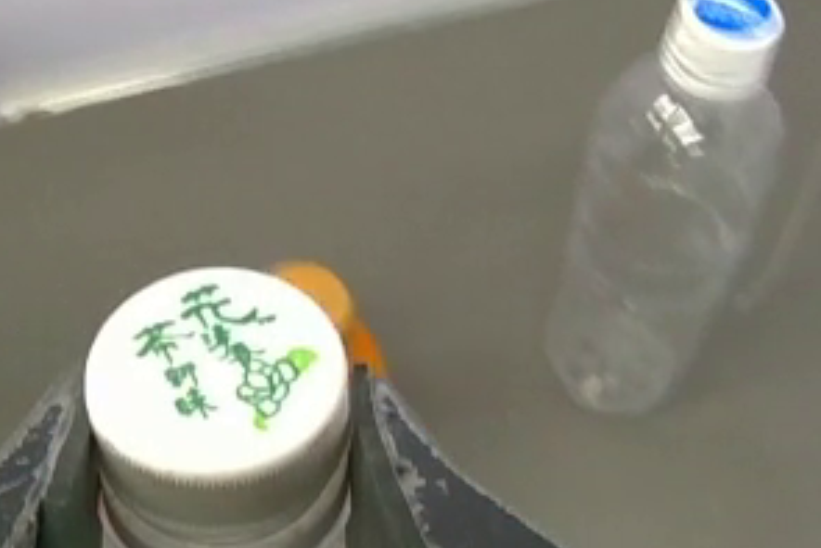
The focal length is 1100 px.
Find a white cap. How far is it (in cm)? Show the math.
Pixel: (218, 371)
Edge pixels: (90, 425), (346, 425)
Size in the image = 346 − 90 = 256 px
Actual size ≈ 2.7 cm
Depth = focal length × actual size / size in the image = 1100 × 2.7 / 256 = 11.6 cm
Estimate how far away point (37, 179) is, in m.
0.60
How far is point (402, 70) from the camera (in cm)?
62.9
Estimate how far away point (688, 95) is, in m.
0.35
